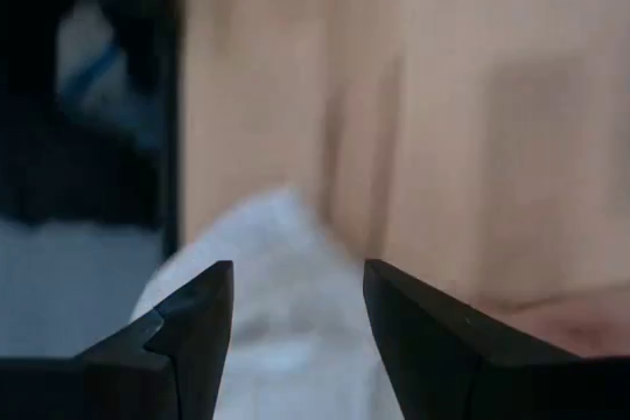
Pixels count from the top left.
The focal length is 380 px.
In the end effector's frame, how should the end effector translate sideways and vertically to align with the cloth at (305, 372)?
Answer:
0.013m to the right, 0.125m down
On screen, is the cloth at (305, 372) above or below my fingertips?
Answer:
below
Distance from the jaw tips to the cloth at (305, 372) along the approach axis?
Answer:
0.093m
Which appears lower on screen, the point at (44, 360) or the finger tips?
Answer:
the point at (44, 360)
